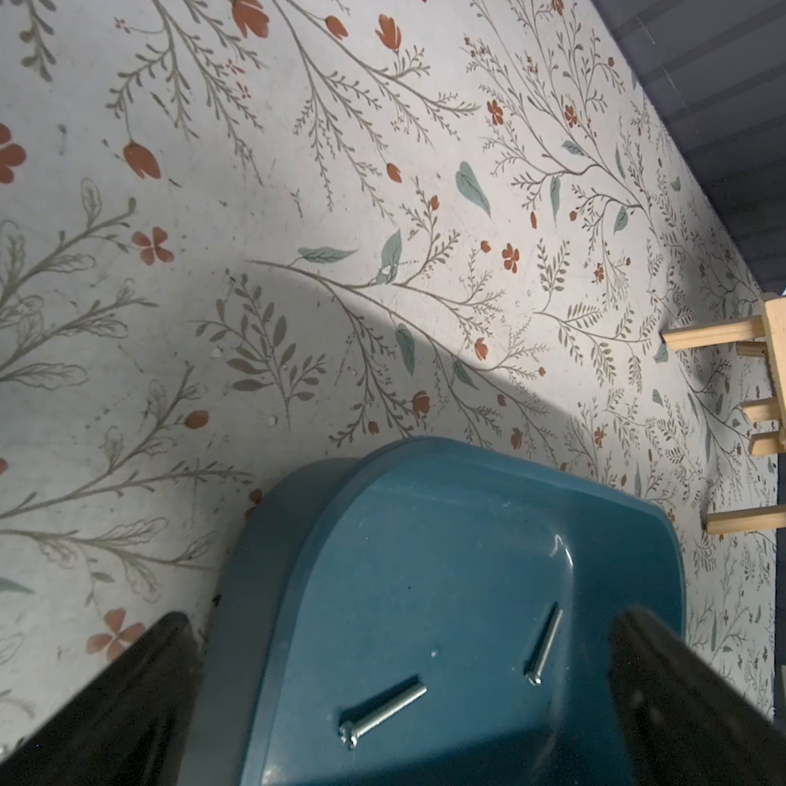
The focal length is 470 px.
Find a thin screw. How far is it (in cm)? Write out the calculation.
Pixel: (351, 729)
Edge pixels: (342, 740), (416, 682)
Apparent size = sqrt((416 - 342)^2 + (740 - 682)^2) = 94 px
Physical size ≈ 3.7 cm
Distance = focal length * physical size / apparent size = 470 * 3.7 / 94 = 18.5 cm
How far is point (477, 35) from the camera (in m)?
0.27
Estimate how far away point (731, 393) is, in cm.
51.1
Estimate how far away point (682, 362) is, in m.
0.43
